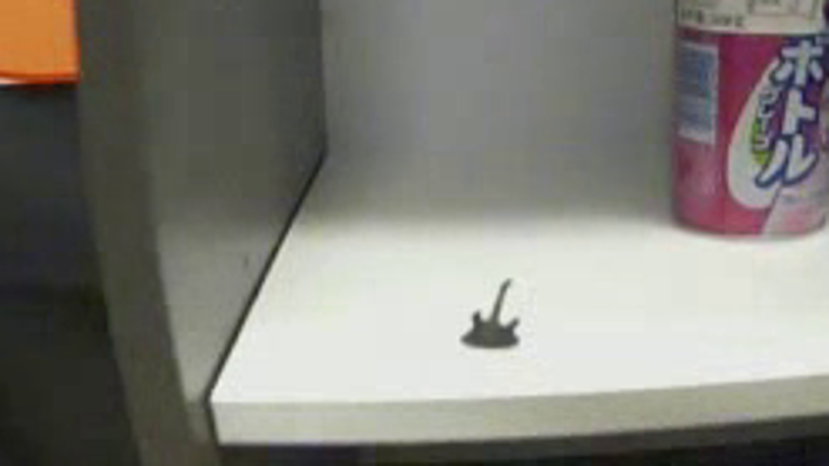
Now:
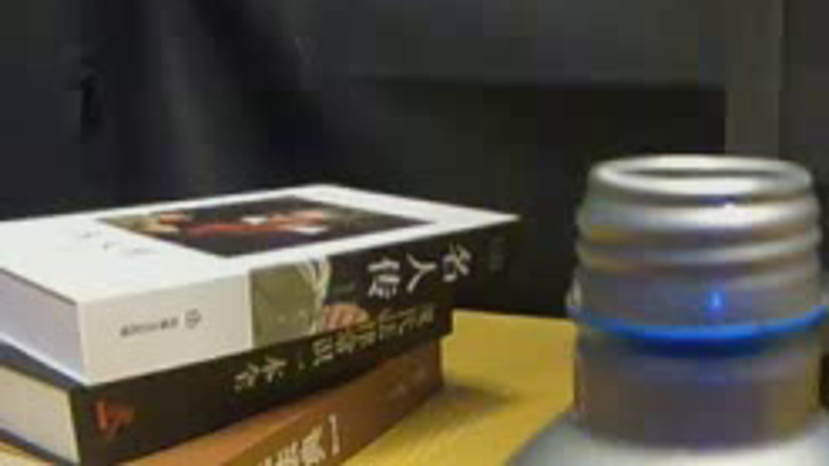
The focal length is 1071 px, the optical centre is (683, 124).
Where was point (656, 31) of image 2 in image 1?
hidden
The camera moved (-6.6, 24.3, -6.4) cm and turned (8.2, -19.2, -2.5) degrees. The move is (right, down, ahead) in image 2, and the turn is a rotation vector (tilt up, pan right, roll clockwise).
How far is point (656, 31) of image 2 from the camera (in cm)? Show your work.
In image 1: hidden, so can't triangulate
Depth ≈ 75.8 cm
